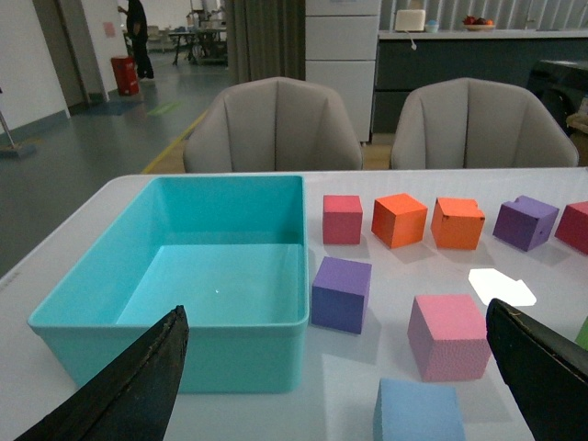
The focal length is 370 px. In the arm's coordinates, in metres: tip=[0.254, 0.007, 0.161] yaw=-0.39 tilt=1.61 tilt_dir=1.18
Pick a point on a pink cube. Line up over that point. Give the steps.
Pink cube: at (450, 348)
Spot straight below the gripper: below the image
Gap right in the image ≈ 0.142 m
Gap up in the image ≈ 0.164 m
Image right, in the arm's axes = (cos(yaw), sin(yaw)) = (cos(-0.39), sin(-0.39)) = (0.925, -0.380)
Image up, in the arm's axes = (-sin(yaw), cos(yaw)) = (0.380, 0.925)
Move = gap right × image right + gap up × image up = 0.142 × (0.925, -0.380) + 0.164 × (0.380, 0.925) = (0.194, 0.098) m
New position = tip + move = (0.254, 0.007) + (0.194, 0.098) = (0.448, 0.105) m
Length of the move = √(0.194² + 0.098²) = 0.217 m
Lined up to begin with (within 0.02 m)? 0.217 ≥ 0.02, so no
